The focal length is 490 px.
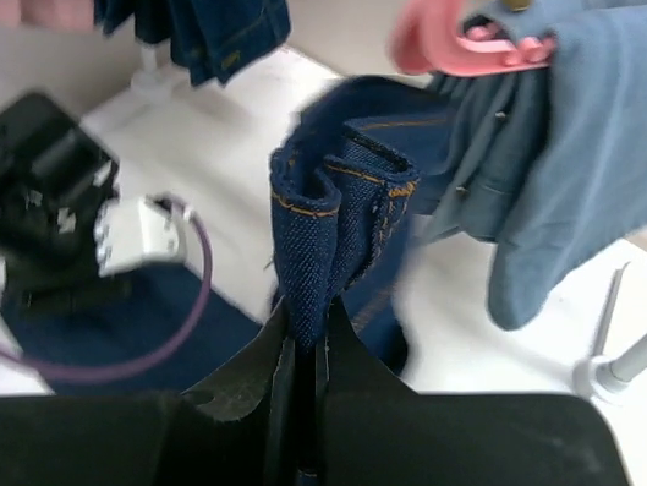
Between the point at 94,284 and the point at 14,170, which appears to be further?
the point at 94,284

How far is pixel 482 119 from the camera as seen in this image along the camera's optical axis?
0.967 ft

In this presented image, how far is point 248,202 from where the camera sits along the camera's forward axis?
0.630 m

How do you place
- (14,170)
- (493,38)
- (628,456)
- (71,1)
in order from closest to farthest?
(493,38), (14,170), (71,1), (628,456)

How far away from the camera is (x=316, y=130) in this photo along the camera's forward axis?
0.387 feet

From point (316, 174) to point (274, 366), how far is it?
4.4 cm

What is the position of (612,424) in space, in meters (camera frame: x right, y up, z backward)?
(0.303, -0.190, -0.498)

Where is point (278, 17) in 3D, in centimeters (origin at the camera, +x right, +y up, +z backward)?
(-5.1, 25.5, -54.5)

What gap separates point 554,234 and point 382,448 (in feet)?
1.037

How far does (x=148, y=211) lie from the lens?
421 mm

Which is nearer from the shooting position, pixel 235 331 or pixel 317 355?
pixel 317 355

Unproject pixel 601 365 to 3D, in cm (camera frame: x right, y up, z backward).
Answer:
(29.6, -13.0, -50.6)

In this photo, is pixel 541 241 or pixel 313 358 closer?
pixel 313 358

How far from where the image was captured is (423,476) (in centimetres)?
3.0

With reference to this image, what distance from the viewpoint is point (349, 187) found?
11.3cm

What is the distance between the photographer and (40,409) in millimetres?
34

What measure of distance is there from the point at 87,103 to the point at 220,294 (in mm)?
404

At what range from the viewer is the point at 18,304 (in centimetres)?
42.7

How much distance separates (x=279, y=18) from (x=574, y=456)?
58.7 cm

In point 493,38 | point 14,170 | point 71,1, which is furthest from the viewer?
point 71,1

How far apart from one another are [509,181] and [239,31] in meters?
0.335

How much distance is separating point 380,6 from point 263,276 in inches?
17.59

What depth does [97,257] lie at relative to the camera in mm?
417
